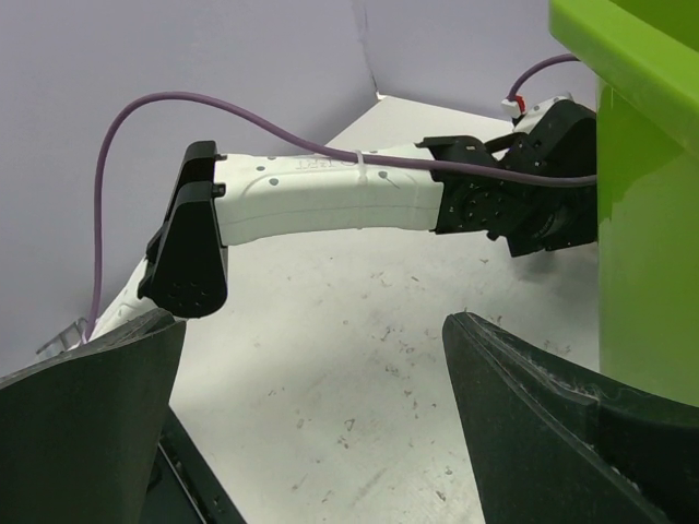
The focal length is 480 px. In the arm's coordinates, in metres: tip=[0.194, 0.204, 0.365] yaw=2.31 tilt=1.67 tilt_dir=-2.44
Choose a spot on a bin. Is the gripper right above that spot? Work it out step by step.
Bin: at (686, 59)
Going straight down, the gripper lands: below the image
Offset right in the image ≈ 0.140 m
Offset up in the image ≈ 0.071 m
Image right, in the arm's axes = (cos(yaw), sin(yaw)) = (cos(2.31), sin(2.31)) = (-0.674, 0.739)
Image up, in the arm's axes = (-sin(yaw), cos(yaw)) = (-0.739, -0.674)
Move = offset right × image right + offset up × image up = 0.140 × (-0.674, 0.739) + 0.071 × (-0.739, -0.674) = (-0.147, 0.056) m
New position = tip + move = (0.194, 0.204) + (-0.147, 0.056) = (0.047, 0.260) m
Distance to move = √((-0.147)² + 0.056²) = 0.157 m
Lined up (within 0.02 m)? 0.157 ≥ 0.02, so no
